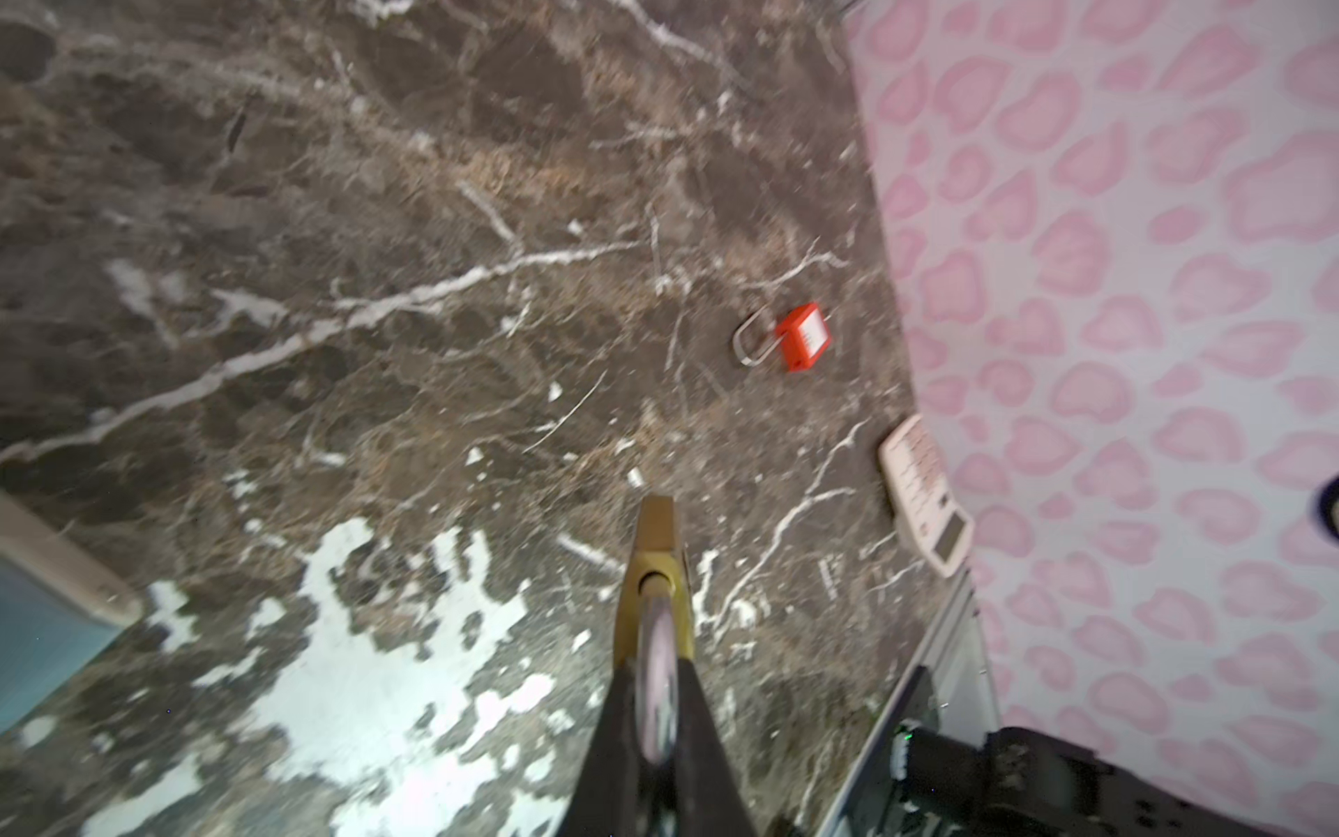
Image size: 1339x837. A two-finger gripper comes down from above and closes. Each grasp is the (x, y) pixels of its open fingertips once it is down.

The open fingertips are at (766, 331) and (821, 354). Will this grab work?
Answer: Yes

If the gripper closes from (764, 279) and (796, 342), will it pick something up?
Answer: No

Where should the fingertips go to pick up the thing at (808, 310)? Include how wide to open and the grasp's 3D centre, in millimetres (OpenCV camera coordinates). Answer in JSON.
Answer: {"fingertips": [[780, 299], [807, 377]], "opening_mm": 68, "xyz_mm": [122, -63, 400]}

